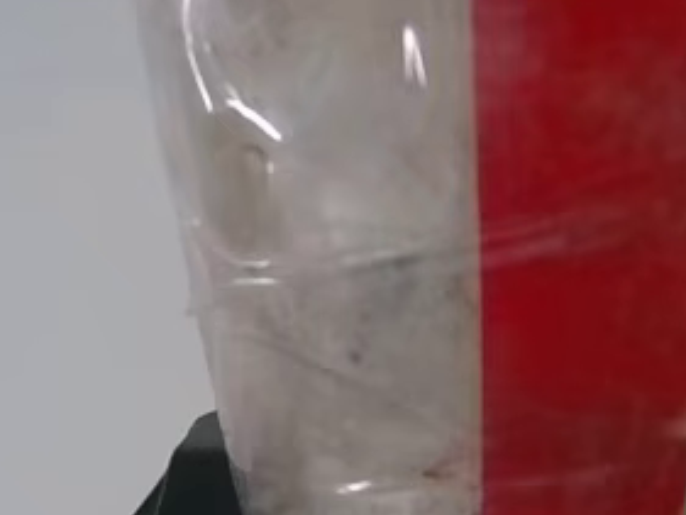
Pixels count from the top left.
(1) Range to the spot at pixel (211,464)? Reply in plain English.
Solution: Along the camera's viewing axis, the spot at pixel (211,464) is 74 mm out.
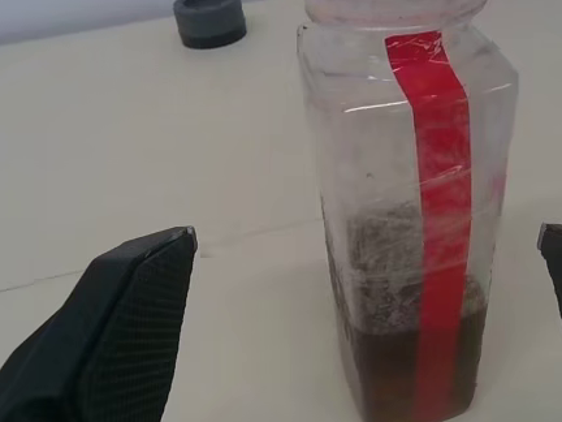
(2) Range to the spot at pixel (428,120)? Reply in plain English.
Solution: Along the camera's viewing axis, the spot at pixel (428,120) is 102 mm out.
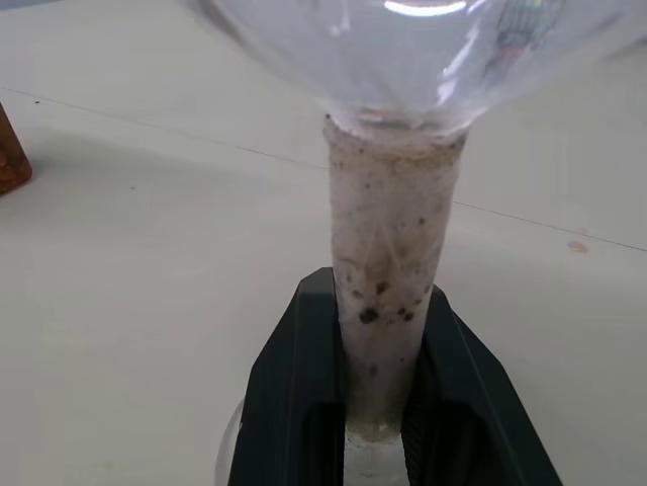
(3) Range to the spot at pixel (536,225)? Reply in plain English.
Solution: Along the camera's viewing axis, the spot at pixel (536,225) is 162 mm out.
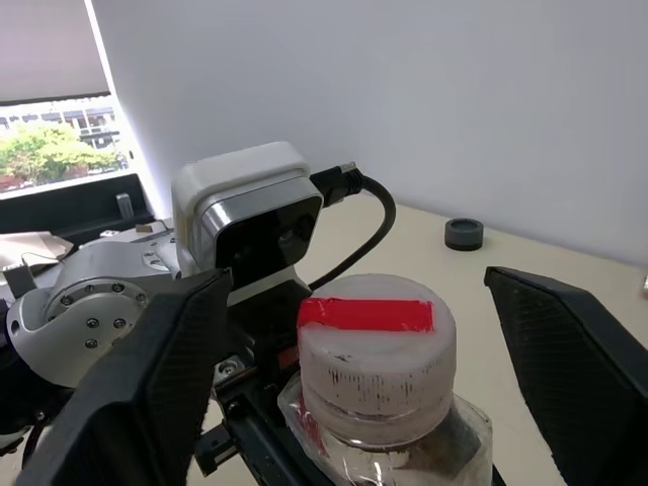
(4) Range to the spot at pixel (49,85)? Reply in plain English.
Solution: Along the camera's viewing axis, the spot at pixel (49,85) is 1211 mm out.
